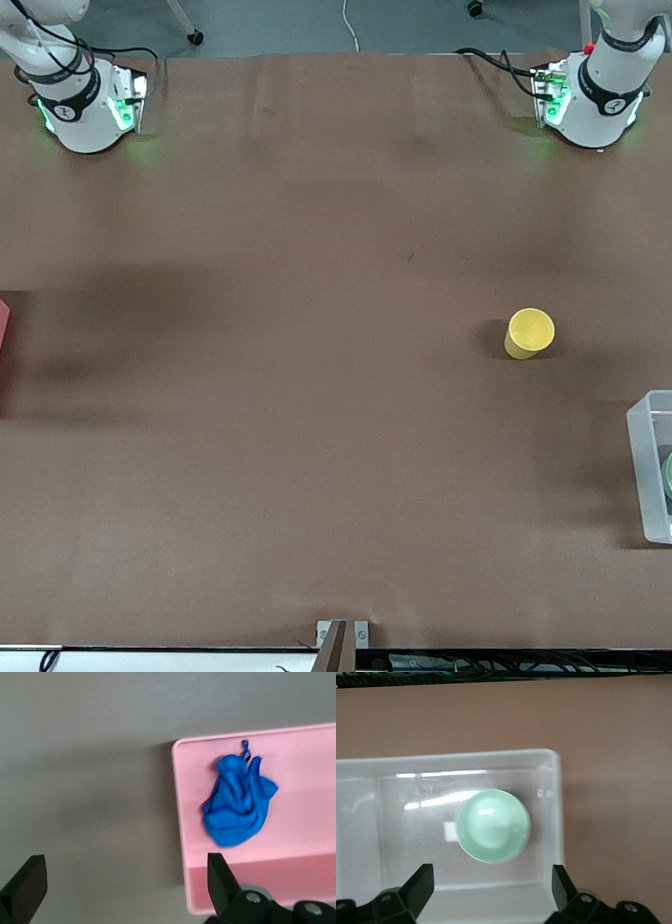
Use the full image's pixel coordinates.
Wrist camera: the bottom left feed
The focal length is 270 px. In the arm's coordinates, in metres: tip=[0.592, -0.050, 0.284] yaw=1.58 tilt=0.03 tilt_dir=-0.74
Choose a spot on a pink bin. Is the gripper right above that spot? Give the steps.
Pink bin: pixel (312, 766)
Where the gripper would land: (140, 772)
Gap right in the picture ~ 0.275 m
Gap up in the picture ~ 0.008 m
Picture right, in the arm's axes = (cos(yaw), sin(yaw)) = (cos(1.58), sin(1.58)) = (-0.009, 1.000)
Picture up, in the arm's axes = (-sin(yaw), cos(yaw)) = (-1.000, -0.009)
Move = gap right * picture right + gap up * picture up = 0.275 * (-0.009, 1.000) + 0.008 * (-1.000, -0.009) = (-0.010, 0.275) m
New position = tip + move = (0.592, -0.050) + (-0.010, 0.275) = (0.582, 0.225) m
Length of the move = sqrt((-0.010)**2 + 0.275**2) = 0.275 m
Lined up (within 0.02 m)? 0.275 >= 0.02, so no
